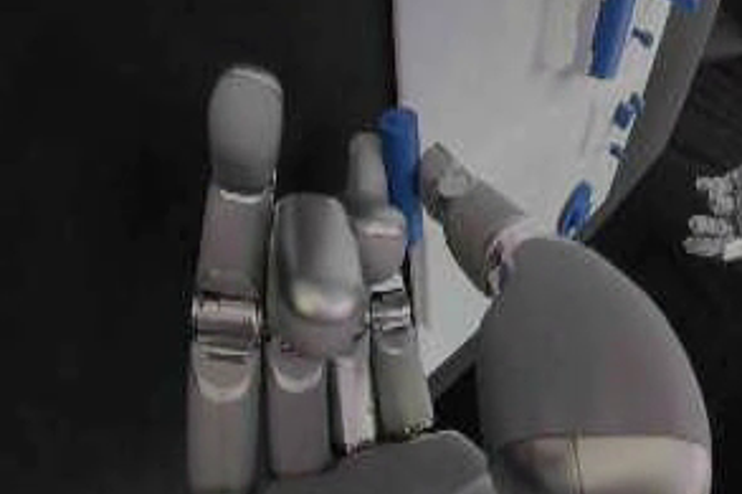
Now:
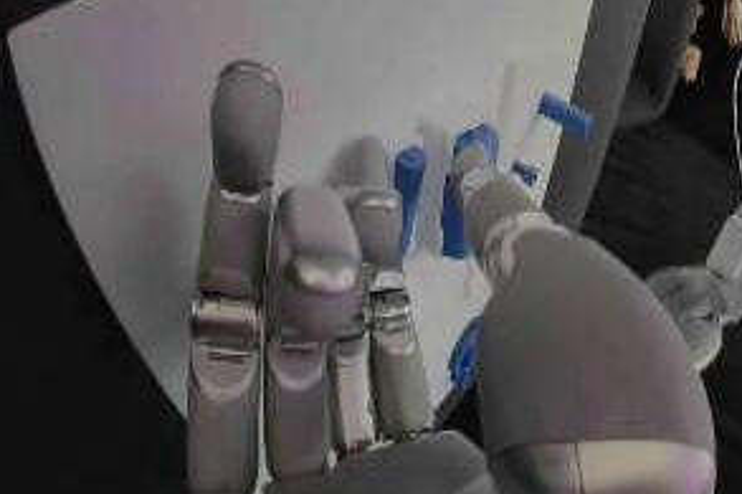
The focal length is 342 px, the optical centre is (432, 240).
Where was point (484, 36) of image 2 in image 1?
out of view
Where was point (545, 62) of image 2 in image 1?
out of view
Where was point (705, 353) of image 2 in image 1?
out of view
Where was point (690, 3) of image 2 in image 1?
out of view
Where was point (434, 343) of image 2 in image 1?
[555, 182]
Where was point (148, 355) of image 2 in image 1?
[395, 64]
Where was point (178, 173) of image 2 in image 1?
out of view
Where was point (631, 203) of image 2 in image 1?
[712, 140]
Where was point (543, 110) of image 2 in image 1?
out of view
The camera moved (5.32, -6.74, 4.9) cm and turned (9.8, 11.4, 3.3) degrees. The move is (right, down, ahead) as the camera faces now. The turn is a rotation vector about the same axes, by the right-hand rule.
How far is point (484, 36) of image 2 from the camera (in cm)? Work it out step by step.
Match in image 1: out of view, so can't triangulate
Depth ≈ 17.3 cm
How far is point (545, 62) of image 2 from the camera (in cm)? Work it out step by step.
Match in image 1: out of view, so can't triangulate
Depth ≈ 24.7 cm
